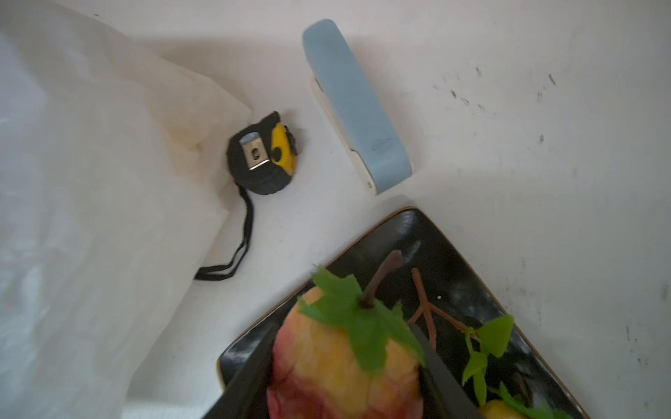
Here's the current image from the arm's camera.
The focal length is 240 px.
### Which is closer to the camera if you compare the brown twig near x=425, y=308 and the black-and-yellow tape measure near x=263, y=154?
The brown twig is nearer.

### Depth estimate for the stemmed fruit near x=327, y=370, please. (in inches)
Maybe 2.5 in.

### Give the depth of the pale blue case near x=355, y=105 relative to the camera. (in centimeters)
It's 19.2 cm away.

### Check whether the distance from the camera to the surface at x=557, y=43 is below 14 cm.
no

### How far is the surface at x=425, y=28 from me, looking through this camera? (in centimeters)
It's about 27.7 cm away.

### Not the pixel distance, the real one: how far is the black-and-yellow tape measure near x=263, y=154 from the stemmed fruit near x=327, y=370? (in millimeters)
Around 184 mm, point to point.

